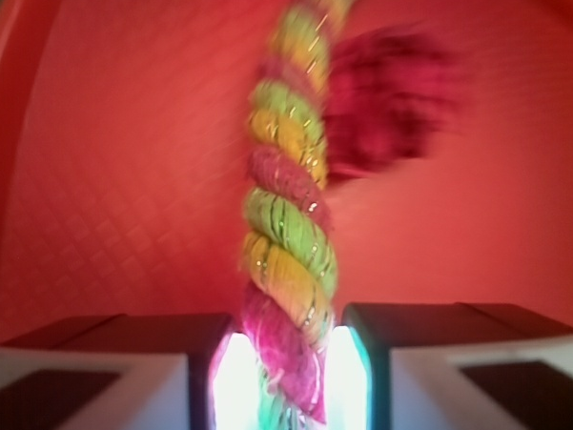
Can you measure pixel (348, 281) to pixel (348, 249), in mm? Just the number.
13
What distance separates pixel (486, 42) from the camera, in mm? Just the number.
136
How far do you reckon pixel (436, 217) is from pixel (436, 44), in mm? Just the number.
74
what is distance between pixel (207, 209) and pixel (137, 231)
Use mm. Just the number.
27
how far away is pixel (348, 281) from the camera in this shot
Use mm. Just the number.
127
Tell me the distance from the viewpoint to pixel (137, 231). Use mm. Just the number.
113
